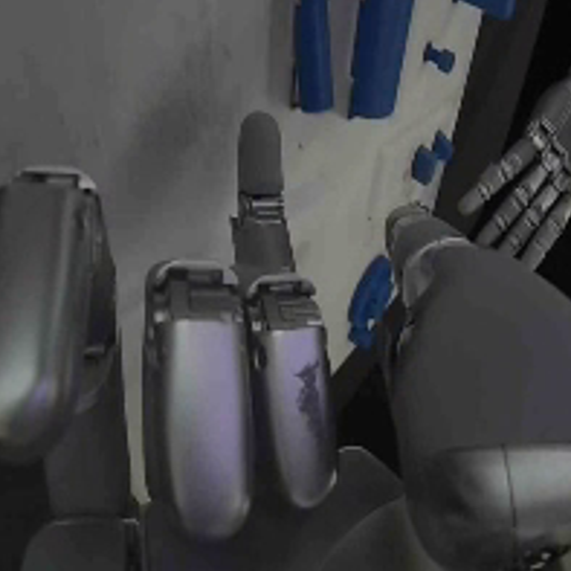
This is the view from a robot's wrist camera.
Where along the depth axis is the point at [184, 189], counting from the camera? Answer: 5.9in.
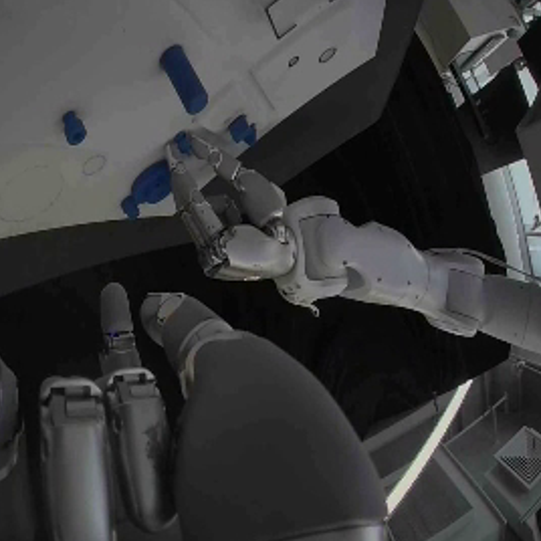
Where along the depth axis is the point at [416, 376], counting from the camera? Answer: 59.0in.
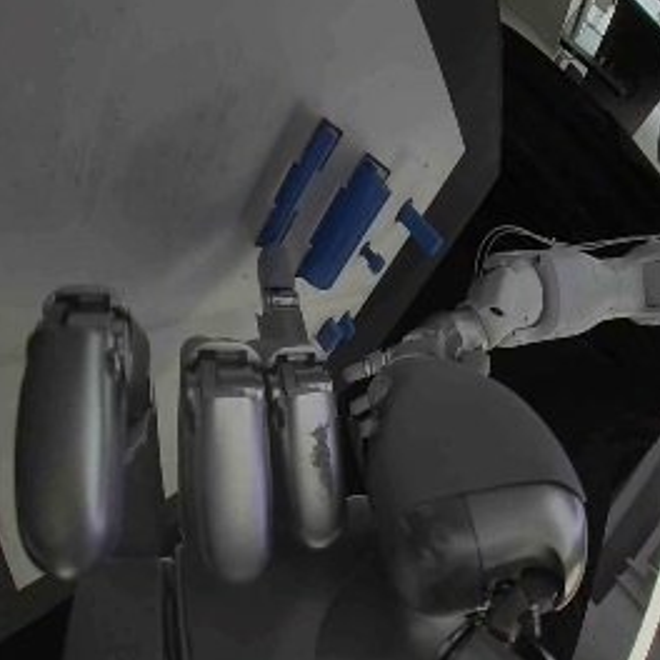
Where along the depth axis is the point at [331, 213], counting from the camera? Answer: 6.6in.
